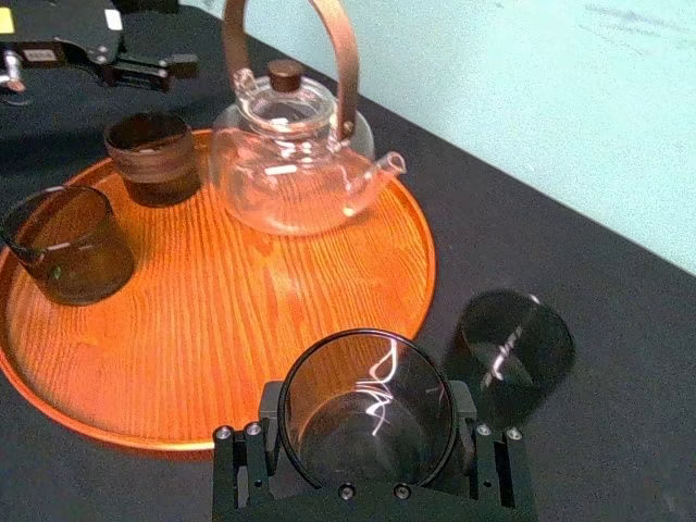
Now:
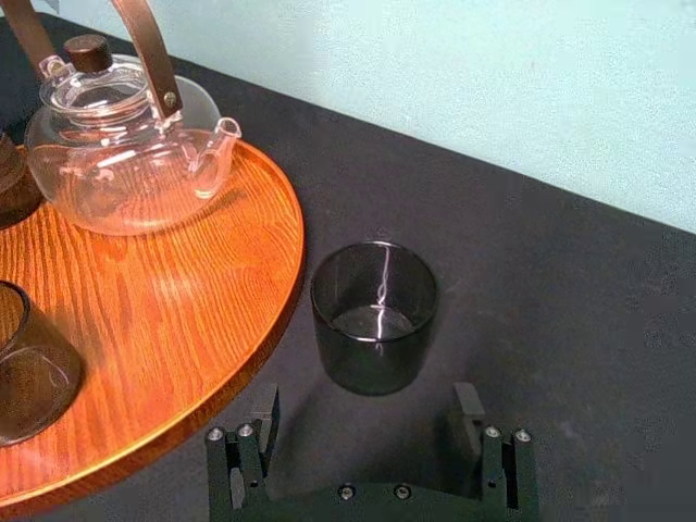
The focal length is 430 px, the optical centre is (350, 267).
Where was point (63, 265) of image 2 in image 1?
[218, 250]
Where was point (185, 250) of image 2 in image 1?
[323, 258]
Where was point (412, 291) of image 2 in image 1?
[540, 342]
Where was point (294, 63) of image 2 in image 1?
[430, 98]
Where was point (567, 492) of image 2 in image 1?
out of view
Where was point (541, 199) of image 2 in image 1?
[657, 273]
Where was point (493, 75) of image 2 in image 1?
[634, 149]
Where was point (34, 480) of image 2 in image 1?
[200, 435]
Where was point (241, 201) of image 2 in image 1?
[374, 221]
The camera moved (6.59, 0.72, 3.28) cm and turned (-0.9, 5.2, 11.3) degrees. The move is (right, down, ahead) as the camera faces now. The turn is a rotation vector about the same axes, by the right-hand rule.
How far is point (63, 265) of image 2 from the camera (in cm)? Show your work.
Match in image 1: (218, 250)
Lens distortion: small
With the camera's turn undone = (218, 250) rotated by (0.9, -5.2, -11.3) degrees = (173, 274)
Disparity in x = 173 − 63 = 110 px
Pixels from centre = 173 − 350 = -177 px
Depth = (focal length × move right − pixels from centre × move ahead) ÷ disparity = (430 × 6.59 − (-177) × 3.28) ÷ 110 = (2833.7 − (-580.56)) ÷ 110 = 3414.26 ÷ 110 = 31.0 cm
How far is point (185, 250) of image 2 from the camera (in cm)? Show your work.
Match in image 1: (323, 258)
Lens distortion: small
With the camera's turn undone = (323, 258) rotated by (0.9, -5.2, -11.3) degrees = (282, 261)
Disparity in x = 282 − 185 = 97 px
Pixels from centre = 282 − 350 = -68 px
Depth = (focal length × move right − pixels from centre × move ahead) ÷ disparity = (430 × 6.59 − (-68) × 3.28) ÷ 97 = (2833.7 − (-223.04)) ÷ 97 = 3056.74 ÷ 97 = 31.5 cm
